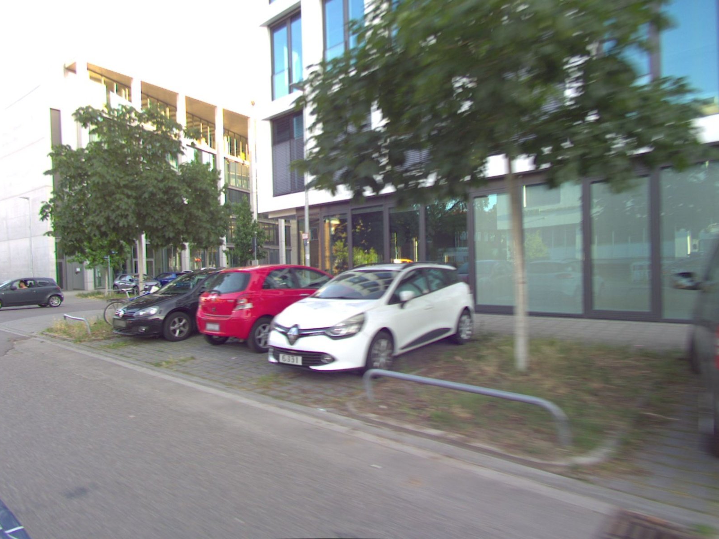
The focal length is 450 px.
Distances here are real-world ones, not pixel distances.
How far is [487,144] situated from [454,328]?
4.12 metres

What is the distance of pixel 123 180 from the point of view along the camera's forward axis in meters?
10.9

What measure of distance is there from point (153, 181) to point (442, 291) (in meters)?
8.02

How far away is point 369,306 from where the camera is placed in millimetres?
5889

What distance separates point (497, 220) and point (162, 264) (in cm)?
4219

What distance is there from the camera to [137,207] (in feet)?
35.9

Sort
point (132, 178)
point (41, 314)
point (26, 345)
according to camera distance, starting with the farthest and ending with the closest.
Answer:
point (41, 314) → point (132, 178) → point (26, 345)

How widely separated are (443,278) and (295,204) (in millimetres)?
8907

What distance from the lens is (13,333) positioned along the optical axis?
12.1 m

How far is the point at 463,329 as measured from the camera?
7849mm

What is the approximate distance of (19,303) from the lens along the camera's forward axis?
66.4 ft

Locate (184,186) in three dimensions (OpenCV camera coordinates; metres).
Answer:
(-4.67, -2.17, 11.70)

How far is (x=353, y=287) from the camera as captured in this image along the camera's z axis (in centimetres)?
728

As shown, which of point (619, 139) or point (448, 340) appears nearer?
point (619, 139)

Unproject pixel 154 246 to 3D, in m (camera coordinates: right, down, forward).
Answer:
(-5.48, -0.60, 11.70)

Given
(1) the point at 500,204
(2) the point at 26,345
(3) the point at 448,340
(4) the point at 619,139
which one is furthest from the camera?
(1) the point at 500,204

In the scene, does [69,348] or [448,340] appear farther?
[69,348]

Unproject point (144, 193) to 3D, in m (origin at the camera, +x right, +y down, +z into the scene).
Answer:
(-5.44, -1.86, 11.03)

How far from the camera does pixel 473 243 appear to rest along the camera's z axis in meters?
11.8

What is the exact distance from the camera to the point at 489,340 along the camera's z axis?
25.9 feet

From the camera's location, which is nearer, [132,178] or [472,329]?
[472,329]

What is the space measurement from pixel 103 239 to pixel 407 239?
43.2ft

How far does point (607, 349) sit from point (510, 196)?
9.87ft
